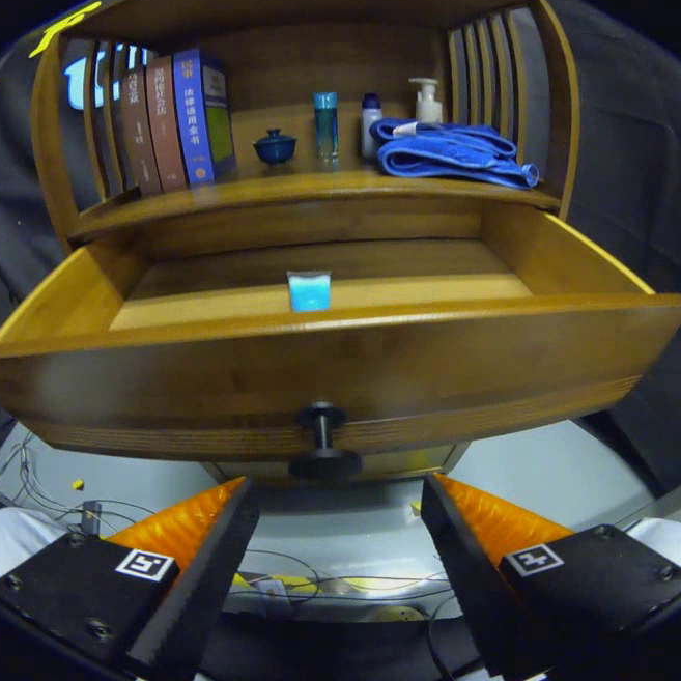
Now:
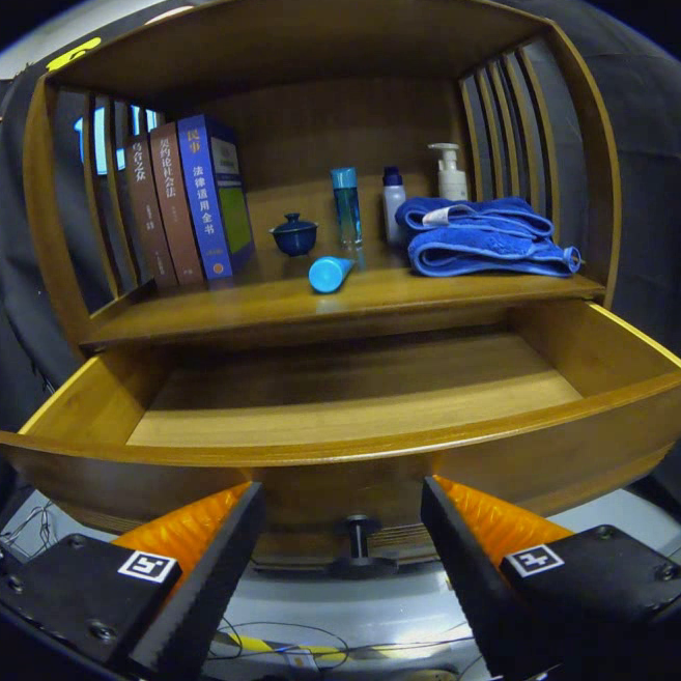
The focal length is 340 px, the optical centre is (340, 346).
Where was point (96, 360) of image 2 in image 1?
[83, 250]
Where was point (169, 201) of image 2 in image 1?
[159, 118]
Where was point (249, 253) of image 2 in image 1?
[230, 163]
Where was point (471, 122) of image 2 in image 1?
[454, 67]
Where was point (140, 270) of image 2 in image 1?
[126, 178]
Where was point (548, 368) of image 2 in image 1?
[511, 272]
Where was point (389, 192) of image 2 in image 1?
[367, 114]
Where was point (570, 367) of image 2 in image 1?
[533, 276]
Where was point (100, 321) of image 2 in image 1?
[88, 218]
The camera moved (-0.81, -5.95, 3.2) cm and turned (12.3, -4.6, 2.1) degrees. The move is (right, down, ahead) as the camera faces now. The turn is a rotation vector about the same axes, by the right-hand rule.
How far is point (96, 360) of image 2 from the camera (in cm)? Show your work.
Match in image 1: (83, 250)
Lens distortion: too large to triangulate
Estimated depth ≈ 26.8 cm
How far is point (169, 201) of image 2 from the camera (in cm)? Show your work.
Match in image 1: (159, 118)
Lens distortion: too large to triangulate
Estimated depth ≈ 36.4 cm
